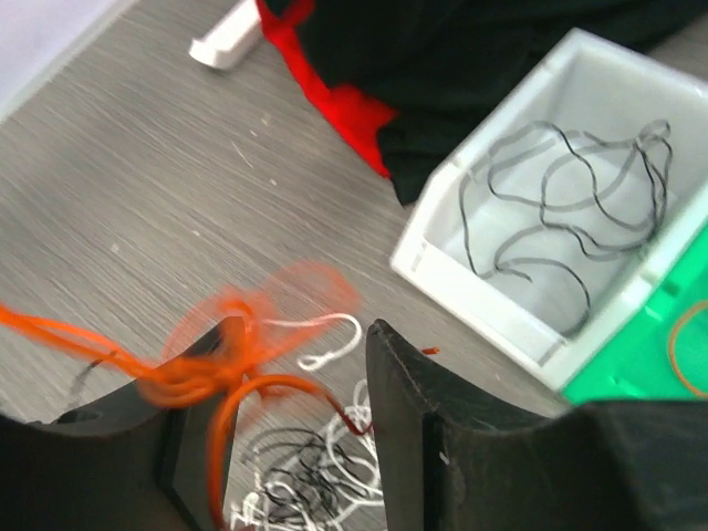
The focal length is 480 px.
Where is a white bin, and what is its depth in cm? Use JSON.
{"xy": [599, 91], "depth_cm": 29.4}
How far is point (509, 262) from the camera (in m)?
0.32
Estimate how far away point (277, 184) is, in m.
0.38
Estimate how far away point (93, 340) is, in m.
0.35
